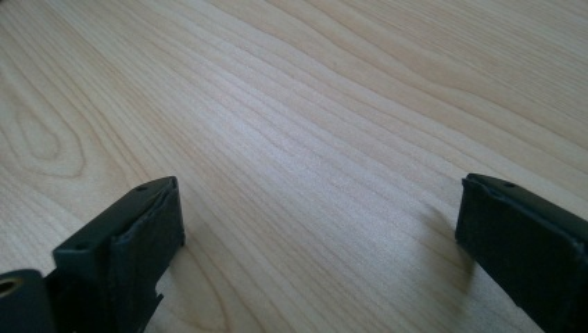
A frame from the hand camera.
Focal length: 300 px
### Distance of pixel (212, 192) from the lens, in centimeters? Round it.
roughly 11 cm

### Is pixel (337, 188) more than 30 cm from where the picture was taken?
no

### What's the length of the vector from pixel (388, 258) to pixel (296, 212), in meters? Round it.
roughly 0.03 m

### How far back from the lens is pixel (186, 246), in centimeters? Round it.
roughly 10 cm

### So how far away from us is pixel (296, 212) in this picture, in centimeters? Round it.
roughly 10 cm

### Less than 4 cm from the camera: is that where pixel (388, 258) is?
no

